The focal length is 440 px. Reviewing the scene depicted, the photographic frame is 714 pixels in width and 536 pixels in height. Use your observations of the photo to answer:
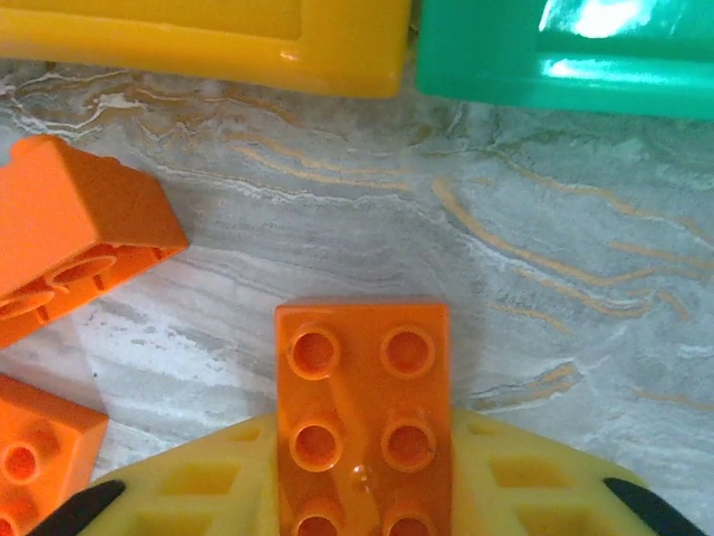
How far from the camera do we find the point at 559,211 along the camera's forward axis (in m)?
0.094

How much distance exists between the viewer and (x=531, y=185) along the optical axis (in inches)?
3.72

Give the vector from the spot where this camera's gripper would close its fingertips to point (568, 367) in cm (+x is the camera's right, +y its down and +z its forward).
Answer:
(4.5, -1.4, 0.1)

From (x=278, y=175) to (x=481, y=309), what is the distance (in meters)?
0.055

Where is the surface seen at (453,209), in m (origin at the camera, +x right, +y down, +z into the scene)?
(0.021, -0.013, 0.096)

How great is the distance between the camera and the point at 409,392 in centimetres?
7.8

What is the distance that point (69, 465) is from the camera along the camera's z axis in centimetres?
9.5

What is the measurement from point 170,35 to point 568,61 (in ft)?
0.192

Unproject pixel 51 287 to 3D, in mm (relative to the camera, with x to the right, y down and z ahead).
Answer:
(-62, 4, 88)

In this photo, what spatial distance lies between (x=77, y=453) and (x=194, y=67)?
0.086 meters

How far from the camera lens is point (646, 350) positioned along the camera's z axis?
9.3 centimetres

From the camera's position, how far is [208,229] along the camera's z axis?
10.1cm

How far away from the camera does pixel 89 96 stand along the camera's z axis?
0.339ft

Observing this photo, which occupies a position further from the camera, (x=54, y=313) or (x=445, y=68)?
(x=54, y=313)

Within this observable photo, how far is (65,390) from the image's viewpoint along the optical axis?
0.105 meters

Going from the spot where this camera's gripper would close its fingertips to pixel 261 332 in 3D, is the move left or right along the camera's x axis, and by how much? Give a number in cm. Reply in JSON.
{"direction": "left", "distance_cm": 2.3}

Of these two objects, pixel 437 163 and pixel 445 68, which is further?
pixel 437 163

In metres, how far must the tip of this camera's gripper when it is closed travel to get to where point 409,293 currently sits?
0.032

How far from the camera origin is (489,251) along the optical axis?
3.76 inches

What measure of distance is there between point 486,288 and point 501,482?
0.041 metres

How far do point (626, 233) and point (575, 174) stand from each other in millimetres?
17

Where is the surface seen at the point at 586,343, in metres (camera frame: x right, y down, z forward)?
(0.049, 0.016, 0.094)

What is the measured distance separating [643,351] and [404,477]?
0.058m

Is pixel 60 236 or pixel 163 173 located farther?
pixel 163 173
